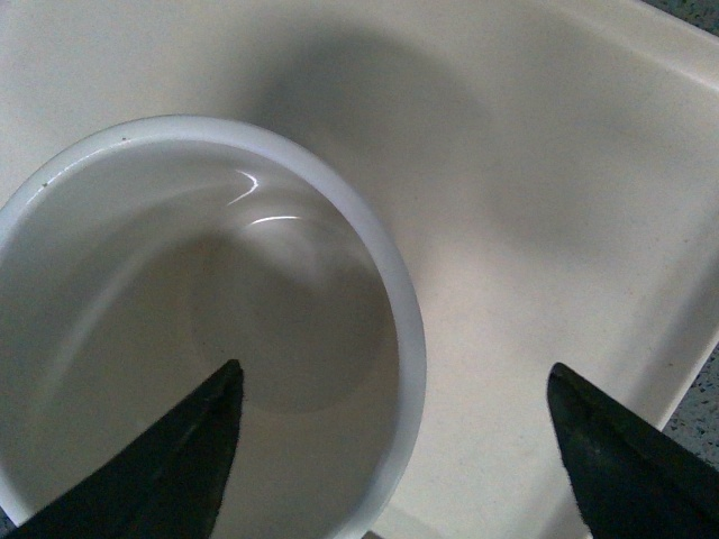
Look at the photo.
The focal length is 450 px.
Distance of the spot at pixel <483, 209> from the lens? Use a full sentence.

Looking through the camera, the spot at pixel <483, 209> is about 156mm away.

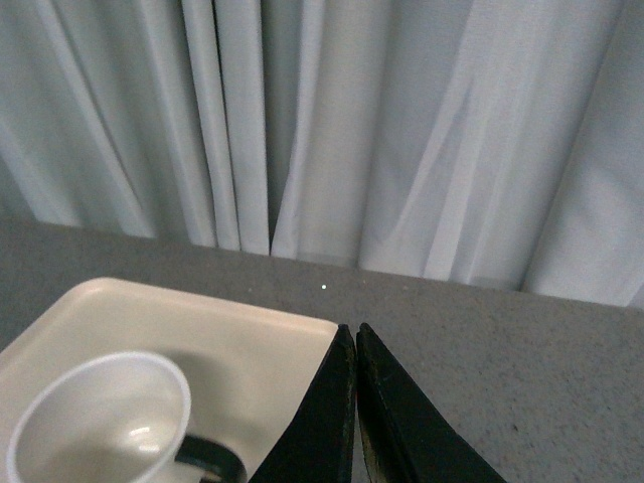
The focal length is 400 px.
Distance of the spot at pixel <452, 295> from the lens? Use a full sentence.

Looking through the camera, the spot at pixel <452, 295> is about 441mm away.

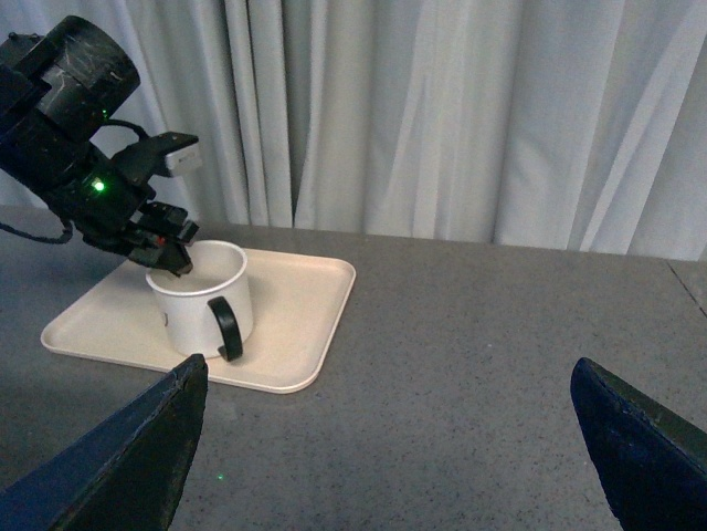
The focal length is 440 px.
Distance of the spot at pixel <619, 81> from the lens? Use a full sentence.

Looking through the camera, the spot at pixel <619, 81> is about 467mm away.

